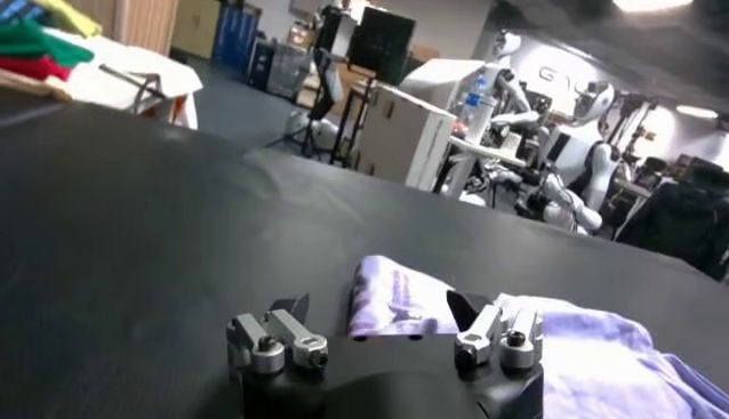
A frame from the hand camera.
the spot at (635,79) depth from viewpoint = 6290 millimetres
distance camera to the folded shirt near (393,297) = 256 millimetres
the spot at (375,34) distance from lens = 2094 millimetres
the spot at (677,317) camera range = 492 millimetres
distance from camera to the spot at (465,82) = 2396 millimetres
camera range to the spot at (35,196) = 272 millimetres
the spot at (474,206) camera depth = 647 millimetres
